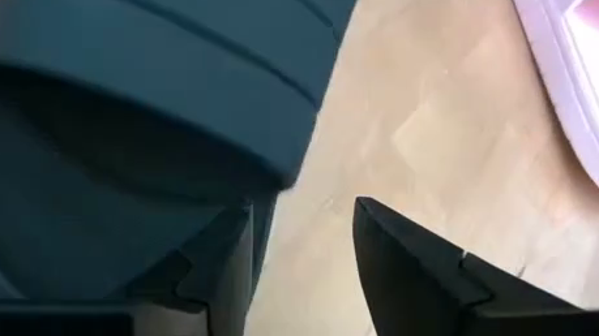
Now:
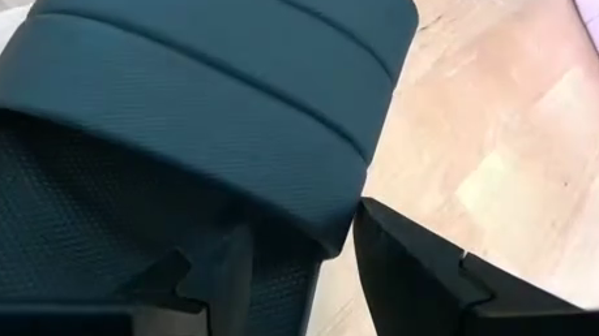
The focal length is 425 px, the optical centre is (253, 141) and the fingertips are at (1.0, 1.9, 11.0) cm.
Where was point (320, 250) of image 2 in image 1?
[278, 184]
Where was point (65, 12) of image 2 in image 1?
out of view
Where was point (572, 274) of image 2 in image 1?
[482, 203]
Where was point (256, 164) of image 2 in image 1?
[230, 115]
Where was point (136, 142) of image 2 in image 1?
[125, 95]
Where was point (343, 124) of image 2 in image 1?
[299, 79]
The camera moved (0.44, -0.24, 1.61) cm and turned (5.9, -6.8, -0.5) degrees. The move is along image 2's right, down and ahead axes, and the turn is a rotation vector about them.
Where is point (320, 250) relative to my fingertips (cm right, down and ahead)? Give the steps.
In image 1: (278, 184)
Lens distortion: small
With the camera's turn undone = (278, 184) rotated by (-5.9, 6.8, 0.5) degrees = (329, 230)
Disparity in y = 230 - 250 = -20 px
Pixels from centre = 230 - 141 = 89 px
Depth = (focal length × move down - pixels from centre × move ahead) / disparity = (425 × (-0.24) - 89 × 1.61) / (-20) = (-102 - 143.29) / (-20) = -245.29 / (-20) = 12.3 cm
Right of the camera = (x - centre x) × depth / focal length = (320 - 253) × 12.3 / 425 = 1.9 cm
Down from the camera = (y - centre y) × depth / focal length = (250 - 141) × 12.3 / 425 = 3.2 cm
Offset = (right, down, depth) - fingertips = (1.9, 3.2, 12.3) - (1.0, 1.9, 11.0) = (0.9, 1.3, 1.3) cm
Would the fingertips close on that exact spot? maybe
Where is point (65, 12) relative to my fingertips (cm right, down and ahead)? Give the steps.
In image 1: out of view, so can't triangulate
Depth by eye ≈ 9.9 cm
Right of the camera = (x - centre x) × depth / focal length = (65 - 253) × 9.9 / 425 = -4.4 cm
Down from the camera = (y - centre y) × depth / focal length = (12 - 141) × 9.9 / 425 = -3.0 cm
Offset = (right, down, depth) - fingertips = (-4.4, -3.0, 9.9) - (1.0, 1.9, 11.0) = (-5.4, -4.9, -1.1) cm
Would the fingertips close on that exact spot? no
